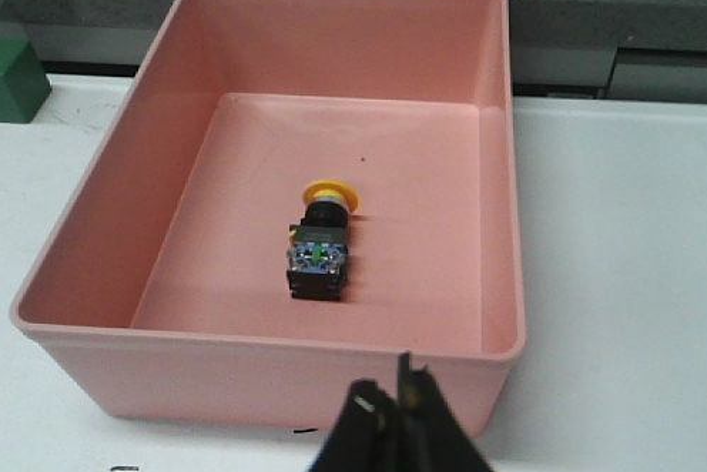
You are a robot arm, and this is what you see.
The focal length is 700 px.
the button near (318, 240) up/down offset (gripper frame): Down 3.3 in.
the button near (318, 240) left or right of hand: Left.
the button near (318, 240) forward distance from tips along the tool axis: 12.5 in.
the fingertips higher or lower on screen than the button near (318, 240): Lower.
